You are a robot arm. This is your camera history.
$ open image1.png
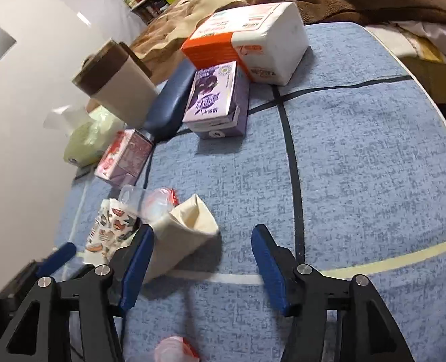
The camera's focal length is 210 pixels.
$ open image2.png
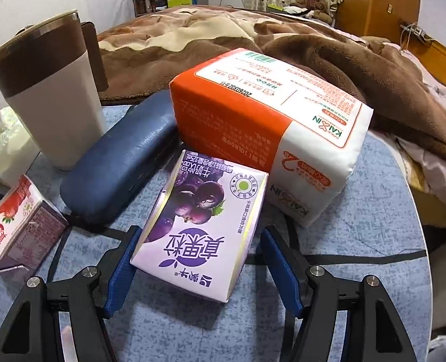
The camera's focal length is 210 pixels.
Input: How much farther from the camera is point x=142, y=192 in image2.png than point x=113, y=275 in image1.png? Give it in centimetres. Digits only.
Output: 8.5
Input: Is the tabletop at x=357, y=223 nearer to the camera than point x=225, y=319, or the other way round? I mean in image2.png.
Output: point x=225, y=319
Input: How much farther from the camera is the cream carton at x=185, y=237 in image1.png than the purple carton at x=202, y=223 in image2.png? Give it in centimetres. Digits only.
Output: 3.3
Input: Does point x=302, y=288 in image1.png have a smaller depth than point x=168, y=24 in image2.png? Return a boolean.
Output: True
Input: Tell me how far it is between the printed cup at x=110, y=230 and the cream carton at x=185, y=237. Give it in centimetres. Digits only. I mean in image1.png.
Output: 9.9
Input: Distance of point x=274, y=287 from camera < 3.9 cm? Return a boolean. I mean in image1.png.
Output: False
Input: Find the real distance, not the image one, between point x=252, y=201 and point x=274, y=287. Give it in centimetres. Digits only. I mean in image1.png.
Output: 8.6
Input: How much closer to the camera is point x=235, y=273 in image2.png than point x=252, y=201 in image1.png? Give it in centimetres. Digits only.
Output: 7.4
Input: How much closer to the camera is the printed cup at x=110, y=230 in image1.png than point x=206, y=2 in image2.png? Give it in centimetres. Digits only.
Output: 139.2
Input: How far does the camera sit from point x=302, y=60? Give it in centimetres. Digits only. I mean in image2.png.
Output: 40.2
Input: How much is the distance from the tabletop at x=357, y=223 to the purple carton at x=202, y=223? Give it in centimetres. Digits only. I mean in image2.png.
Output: 13.0
